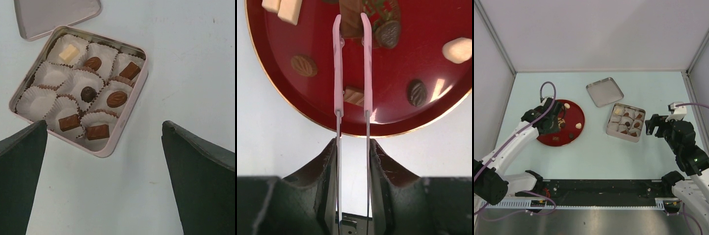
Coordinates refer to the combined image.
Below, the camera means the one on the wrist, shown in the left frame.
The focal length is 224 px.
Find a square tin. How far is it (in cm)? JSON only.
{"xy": [114, 146], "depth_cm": 34.9}
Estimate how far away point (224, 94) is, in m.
0.357
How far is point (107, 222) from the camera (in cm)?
32.3
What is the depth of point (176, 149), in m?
0.119
